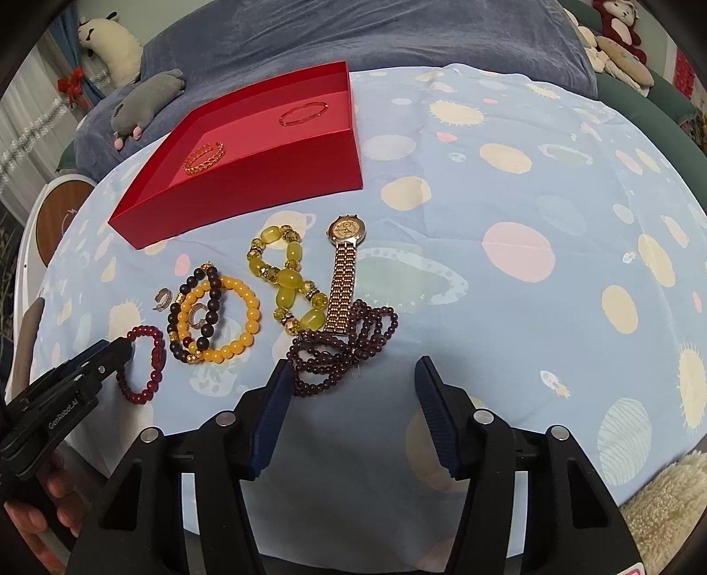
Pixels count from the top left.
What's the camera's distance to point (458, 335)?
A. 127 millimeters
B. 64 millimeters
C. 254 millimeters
A. 127 millimeters
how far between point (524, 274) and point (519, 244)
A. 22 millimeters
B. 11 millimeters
A. 22 millimeters
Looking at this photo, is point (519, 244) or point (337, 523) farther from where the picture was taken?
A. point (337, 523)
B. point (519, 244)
B. point (519, 244)
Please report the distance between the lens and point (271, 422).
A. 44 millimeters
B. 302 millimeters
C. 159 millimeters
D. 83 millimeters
D. 83 millimeters
